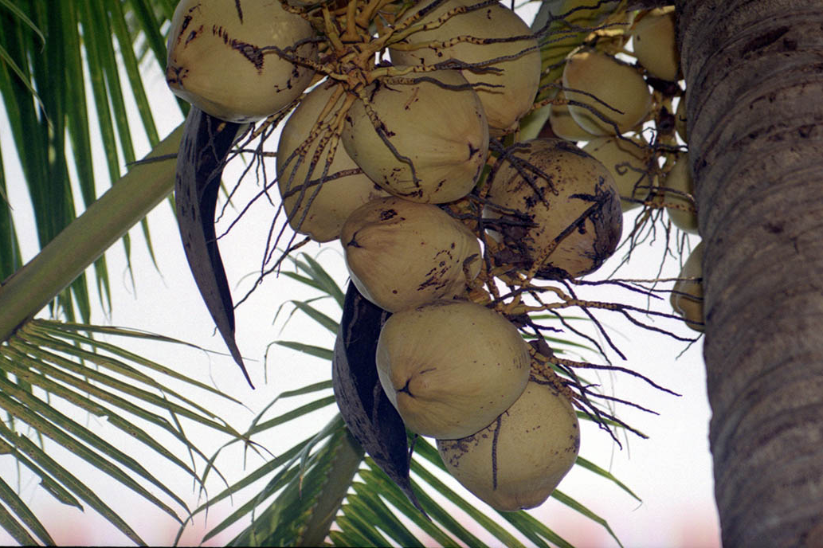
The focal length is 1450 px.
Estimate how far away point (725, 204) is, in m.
1.722
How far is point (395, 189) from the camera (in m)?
2.069
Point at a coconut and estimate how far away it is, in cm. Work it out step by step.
Location: (317, 193)
Opposite edges: (307, 94), (328, 240)
Apparent span = sqrt((328 - 307)**2 + (240 - 94)**2) = 148 px
Real span ~ 21.4 cm
Depth = focal length * real span / apparent span = 1450 * 21.4 / 148 = 209.7 cm
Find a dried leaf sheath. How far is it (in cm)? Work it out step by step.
Location: (201, 215)
Opposite edges: (194, 107), (252, 386)
Apparent span = sqrt((252 - 194)**2 + (386 - 107)**2) = 285 px
Real span ~ 40.3 cm
Depth = focal length * real span / apparent span = 1450 * 40.3 / 285 = 205.0 cm
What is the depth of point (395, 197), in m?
2.111
